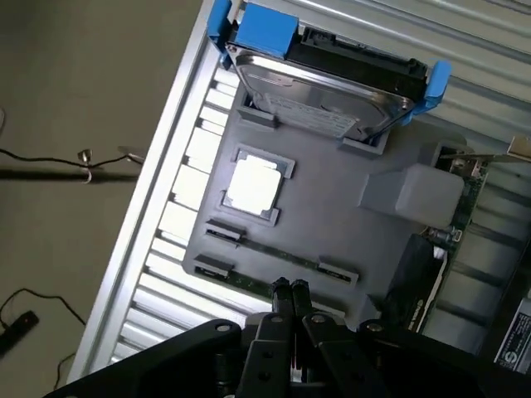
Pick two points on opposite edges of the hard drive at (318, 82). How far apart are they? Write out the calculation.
Real span: about 10.0 cm
Opposite edges: (229, 55), (411, 110)
Span in the image = sqrt((411 - 229)^2 + (110 - 55)^2) = 190 px
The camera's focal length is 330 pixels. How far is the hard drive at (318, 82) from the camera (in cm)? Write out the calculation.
Distance from the camera = focal length * real span / span in the image = 330 * 10.0 / 190 = 17.4 cm
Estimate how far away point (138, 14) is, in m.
1.20
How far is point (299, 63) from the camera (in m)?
0.16
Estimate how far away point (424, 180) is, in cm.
16.5
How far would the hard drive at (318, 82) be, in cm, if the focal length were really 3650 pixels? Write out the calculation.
Distance from the camera = focal length * real span / span in the image = 3650 * 10.0 / 190 = 192.1 cm
